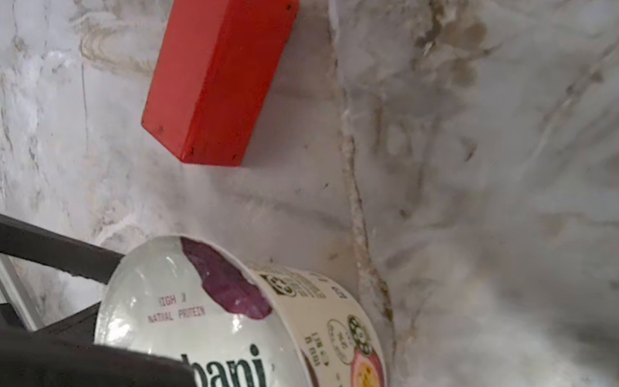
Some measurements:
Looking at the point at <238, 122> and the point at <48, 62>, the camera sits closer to the point at <238, 122>.
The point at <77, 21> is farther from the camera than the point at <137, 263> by 13.3 cm.
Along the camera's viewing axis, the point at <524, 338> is 14.1 cm out.
